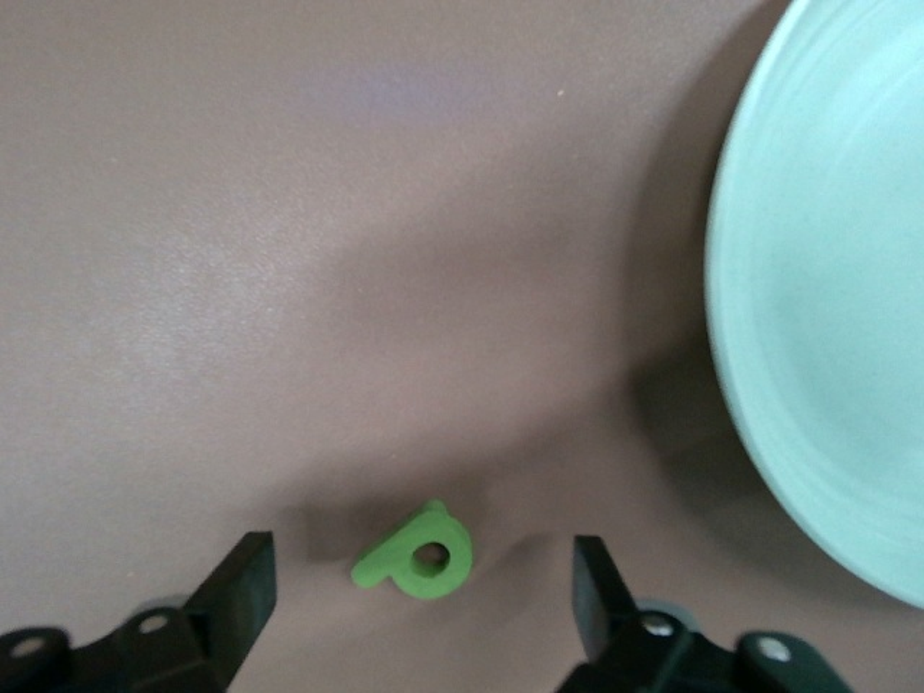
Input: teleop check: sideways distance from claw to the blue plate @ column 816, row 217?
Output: 106 mm to the right
